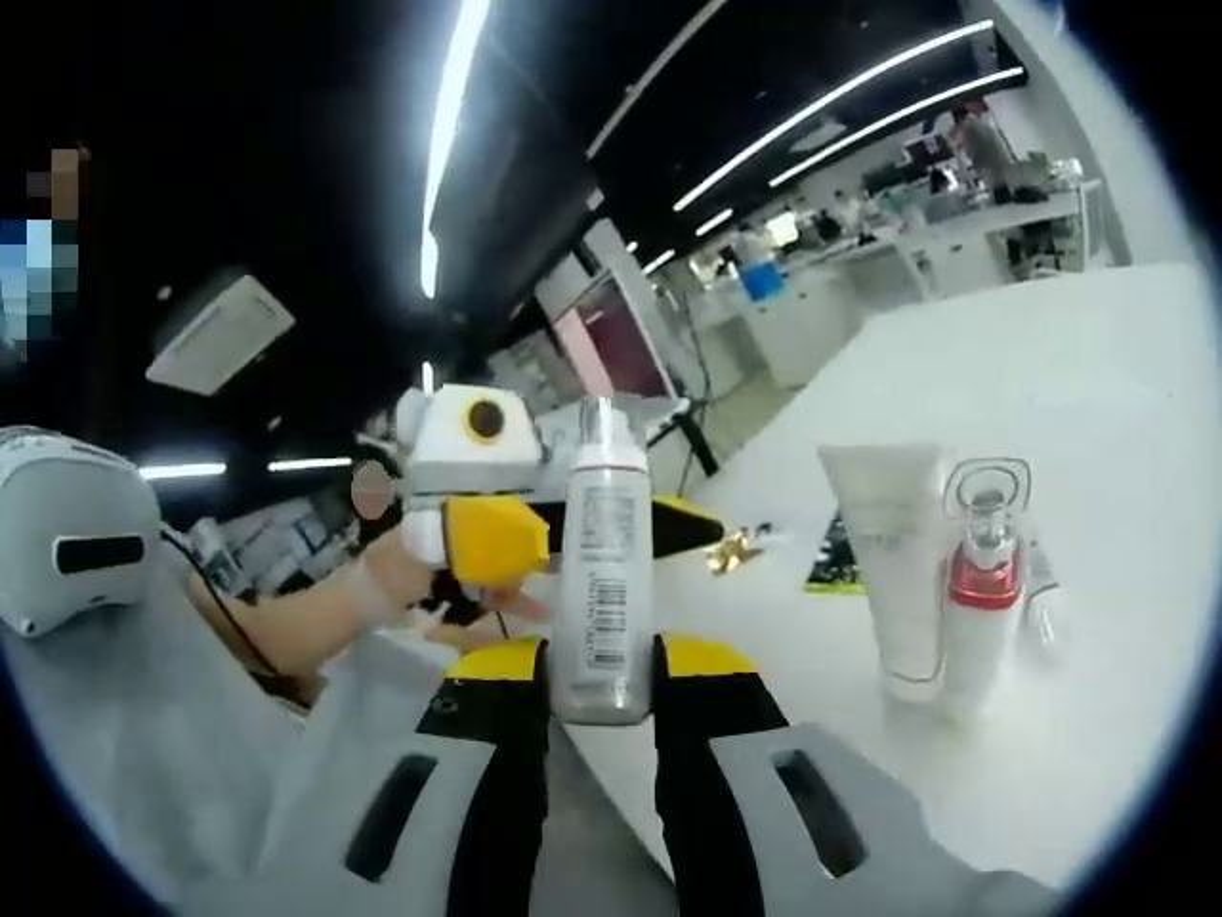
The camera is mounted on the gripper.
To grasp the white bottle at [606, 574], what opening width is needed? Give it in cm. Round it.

The white bottle at [606, 574]: about 3 centimetres.

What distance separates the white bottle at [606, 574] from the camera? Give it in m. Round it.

I'd say 0.11 metres.

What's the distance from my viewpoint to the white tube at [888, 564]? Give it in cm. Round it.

15 centimetres or so.

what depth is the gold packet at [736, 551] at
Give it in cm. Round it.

It's 44 centimetres away.

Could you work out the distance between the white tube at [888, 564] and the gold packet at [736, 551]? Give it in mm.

The distance is about 303 millimetres.

